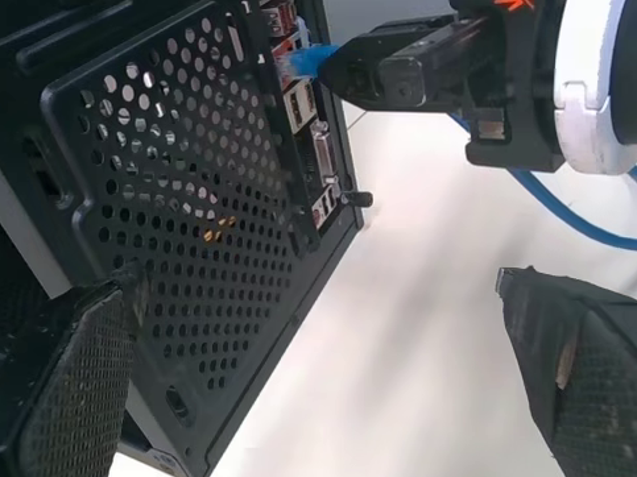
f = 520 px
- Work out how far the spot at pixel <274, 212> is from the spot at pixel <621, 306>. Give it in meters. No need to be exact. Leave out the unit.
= 0.18
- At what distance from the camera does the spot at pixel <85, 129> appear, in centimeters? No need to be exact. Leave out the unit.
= 14
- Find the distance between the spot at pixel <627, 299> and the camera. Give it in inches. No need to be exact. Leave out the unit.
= 3
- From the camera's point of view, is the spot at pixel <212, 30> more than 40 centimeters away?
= No
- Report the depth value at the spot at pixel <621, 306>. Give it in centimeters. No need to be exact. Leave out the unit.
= 8
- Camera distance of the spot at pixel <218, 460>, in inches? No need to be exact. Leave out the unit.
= 9
